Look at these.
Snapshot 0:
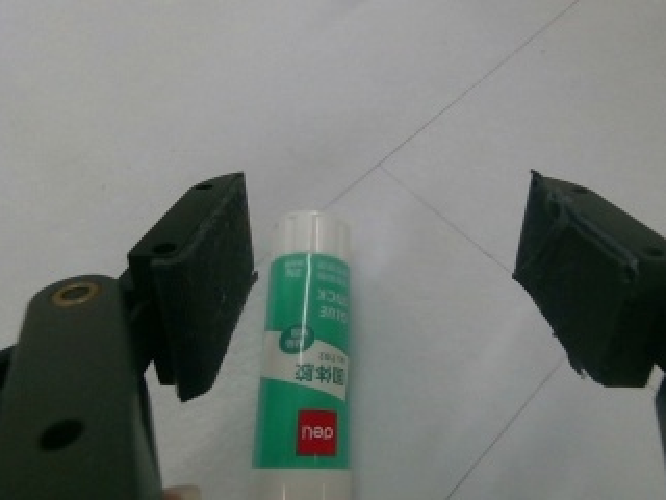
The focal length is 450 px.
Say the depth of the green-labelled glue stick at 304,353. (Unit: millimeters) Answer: 118 millimeters
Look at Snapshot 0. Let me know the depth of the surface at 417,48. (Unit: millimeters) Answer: 199 millimeters
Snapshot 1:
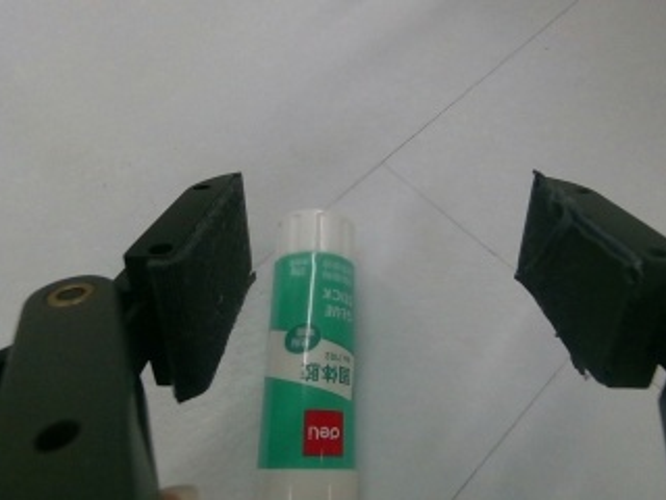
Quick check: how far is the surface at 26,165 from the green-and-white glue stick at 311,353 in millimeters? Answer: 147 millimeters
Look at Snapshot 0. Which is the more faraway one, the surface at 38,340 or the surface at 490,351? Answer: the surface at 490,351
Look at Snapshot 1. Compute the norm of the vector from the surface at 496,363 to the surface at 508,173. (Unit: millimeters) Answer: 71 millimeters
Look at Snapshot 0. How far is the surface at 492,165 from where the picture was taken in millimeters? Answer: 169 millimeters
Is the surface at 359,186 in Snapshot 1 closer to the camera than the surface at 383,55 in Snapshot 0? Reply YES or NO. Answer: YES
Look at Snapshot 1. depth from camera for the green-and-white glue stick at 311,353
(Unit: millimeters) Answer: 117 millimeters
